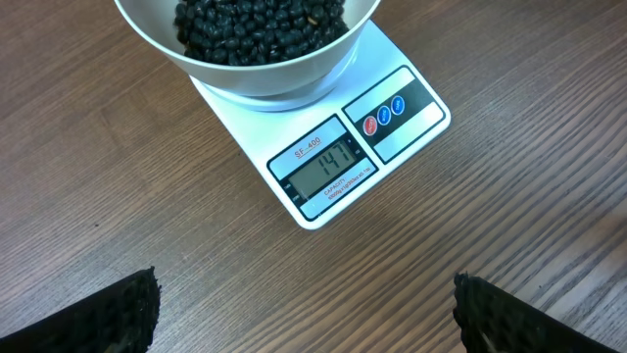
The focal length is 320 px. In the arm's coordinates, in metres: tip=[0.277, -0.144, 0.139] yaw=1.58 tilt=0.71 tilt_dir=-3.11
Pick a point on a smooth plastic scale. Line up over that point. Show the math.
Smooth plastic scale: at (257, 126)
Spot straight below the gripper: (315, 271)
Gap right in the picture ≈ -0.046 m
Gap up in the picture ≈ 0.107 m
Picture right, in the arm's axes = (cos(yaw), sin(yaw)) = (cos(1.58), sin(1.58)) = (-0.009, 1.000)
Picture up, in the arm's axes = (-sin(yaw), cos(yaw)) = (-1.000, -0.009)
Move = gap right × picture right + gap up × picture up = -0.046 × (-0.009, 1.000) + 0.107 × (-1.000, -0.009) = (-0.107, -0.047) m
Goal = tip + move = (0.277, -0.144) + (-0.107, -0.047) = (0.170, -0.191) m
Distance to move = √((-0.107)² + (-0.047)²) = 0.117 m
Lined up before moving (within 0.02 m)? 0.117 ≥ 0.02, so no
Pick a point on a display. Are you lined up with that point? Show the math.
Display: at (328, 170)
Spot straight below the gripper: (315, 271)
Gap right in the picture ≈ 0.009 m
Gap up in the picture ≈ 0.075 m
Picture right, in the arm's axes = (cos(yaw), sin(yaw)) = (cos(1.58), sin(1.58)) = (-0.009, 1.000)
Picture up, in the arm's axes = (-sin(yaw), cos(yaw)) = (-1.000, -0.009)
Move = gap right × picture right + gap up × picture up = 0.009 × (-0.009, 1.000) + 0.075 × (-1.000, -0.009) = (-0.075, 0.008) m
Goal = tip + move = (0.277, -0.144) + (-0.075, 0.008) = (0.202, -0.136) m
Distance to move = √((-0.075)² + 0.008²) = 0.075 m
Lined up (within 0.02 m)? 0.075 ≥ 0.02, so no
